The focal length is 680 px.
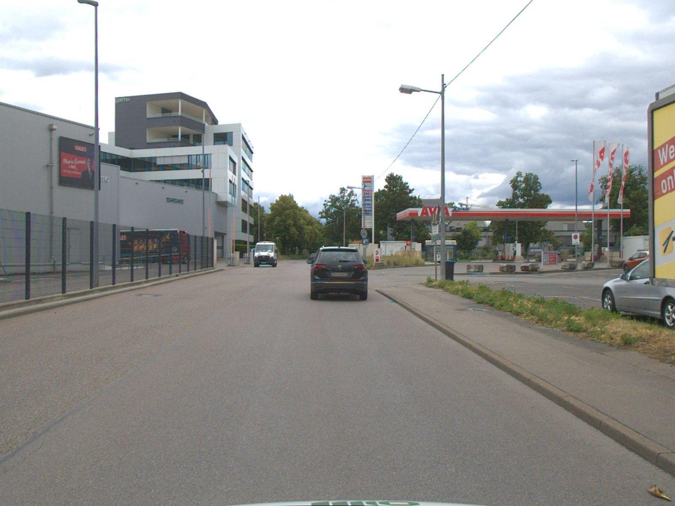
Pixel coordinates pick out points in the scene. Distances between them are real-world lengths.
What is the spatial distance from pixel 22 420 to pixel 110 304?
42.8 feet

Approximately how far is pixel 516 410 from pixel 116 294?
1836 centimetres

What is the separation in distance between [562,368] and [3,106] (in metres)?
39.0

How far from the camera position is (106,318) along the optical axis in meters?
15.0

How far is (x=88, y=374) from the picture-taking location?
8420 mm

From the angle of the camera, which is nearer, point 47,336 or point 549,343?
point 549,343

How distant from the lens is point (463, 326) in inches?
534

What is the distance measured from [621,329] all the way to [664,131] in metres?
3.16

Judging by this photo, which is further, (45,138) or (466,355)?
(45,138)

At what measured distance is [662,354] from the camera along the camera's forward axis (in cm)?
947

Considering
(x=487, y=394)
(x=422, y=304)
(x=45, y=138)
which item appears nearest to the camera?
(x=487, y=394)

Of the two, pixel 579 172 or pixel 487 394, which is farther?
pixel 579 172

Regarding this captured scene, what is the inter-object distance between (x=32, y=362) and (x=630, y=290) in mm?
12003

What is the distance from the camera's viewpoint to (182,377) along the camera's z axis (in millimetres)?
8385

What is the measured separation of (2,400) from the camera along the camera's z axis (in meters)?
6.93

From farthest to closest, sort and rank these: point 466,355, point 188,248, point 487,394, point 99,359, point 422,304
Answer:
point 188,248
point 422,304
point 466,355
point 99,359
point 487,394

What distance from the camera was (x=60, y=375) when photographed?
843 centimetres

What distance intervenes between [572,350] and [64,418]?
716cm

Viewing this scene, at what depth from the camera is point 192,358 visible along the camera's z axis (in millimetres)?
9688

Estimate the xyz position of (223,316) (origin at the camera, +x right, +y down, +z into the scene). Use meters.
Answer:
(-2.68, 1.42, 15.95)

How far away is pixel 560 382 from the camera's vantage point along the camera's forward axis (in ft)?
25.8

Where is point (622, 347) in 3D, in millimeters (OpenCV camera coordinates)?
(4312, 1361, 10351)

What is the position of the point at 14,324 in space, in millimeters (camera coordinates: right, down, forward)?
(-6465, 1374, 13580)
